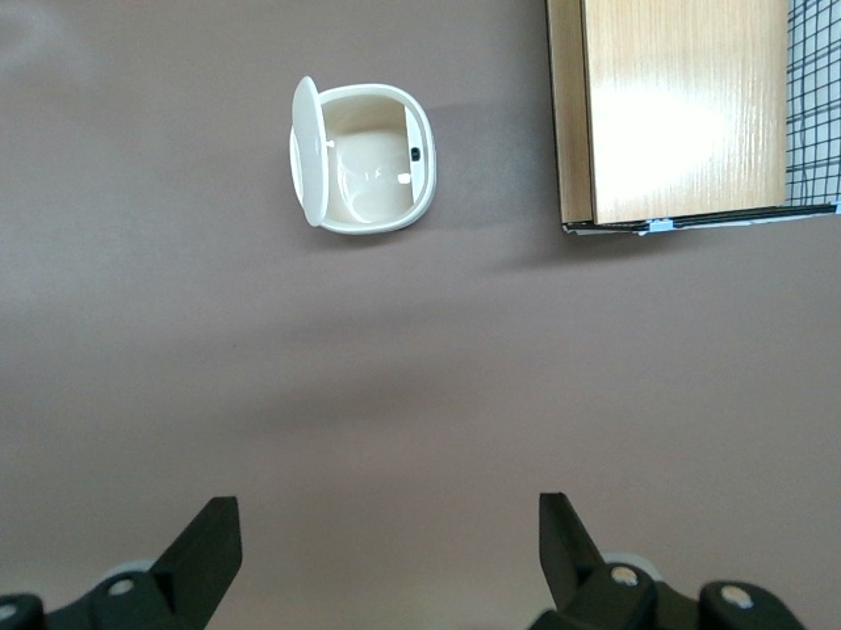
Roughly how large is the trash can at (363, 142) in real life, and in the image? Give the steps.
True size ≈ 13.2 cm
Endpoints: (356, 233), (368, 84)
Apparent size = √((368 − 356)² + (233 − 84)²) = 149 px
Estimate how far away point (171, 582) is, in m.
0.10
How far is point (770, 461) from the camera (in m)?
0.62
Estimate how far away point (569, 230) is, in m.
0.57
